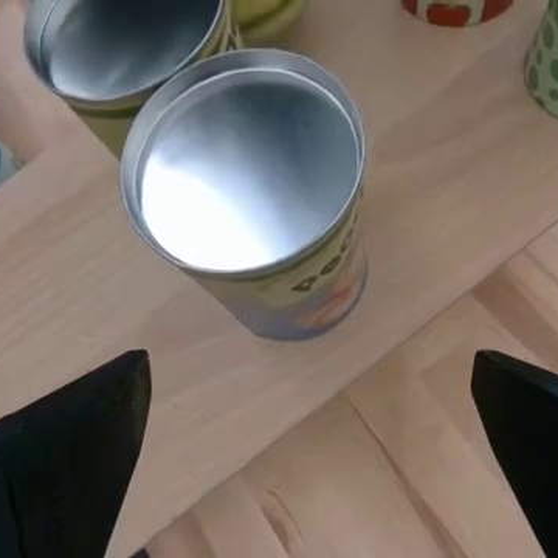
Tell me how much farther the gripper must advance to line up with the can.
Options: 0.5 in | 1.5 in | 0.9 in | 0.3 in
1.5 in

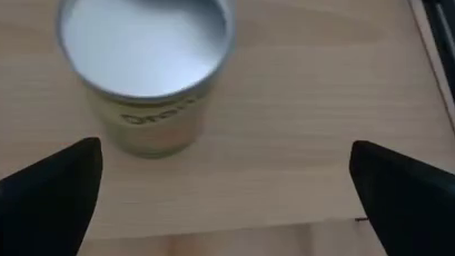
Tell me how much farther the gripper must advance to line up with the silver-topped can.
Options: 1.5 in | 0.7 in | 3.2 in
1.5 in

